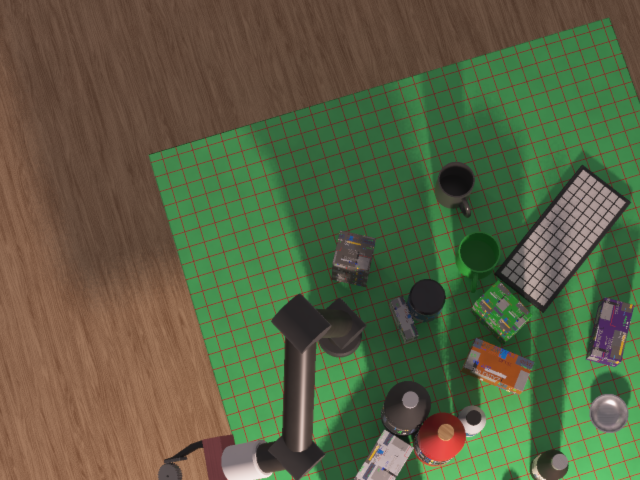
The box seen at (497, 366) length, in m?
0.13 metres.
Does the box seen at (497, 366) fit in 0.1 metres of space side to side?
Yes.
From the gear seen at (170, 472), how far is the box seen at (497, 366), in m?
0.71 metres.
Distance of the bottle seen at (405, 408) from the lens, in m?
3.22 metres.
